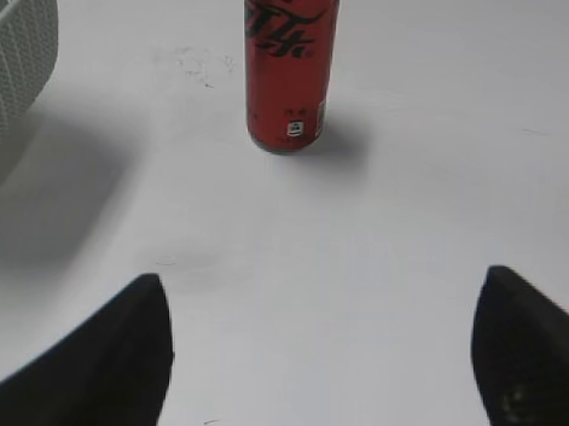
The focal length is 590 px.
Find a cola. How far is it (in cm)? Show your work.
Pixel: (291, 41)
Opposite edges: (244, 40), (334, 40)
Size in pixels = 334 - 244 = 90 px
Real size ≈ 5.3 cm
Distance = focal length × real size / size in pixels = 590 × 5.3 / 90 = 34.7 cm
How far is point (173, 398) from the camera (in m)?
0.305
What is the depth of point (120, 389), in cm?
9.2
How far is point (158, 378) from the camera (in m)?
0.111
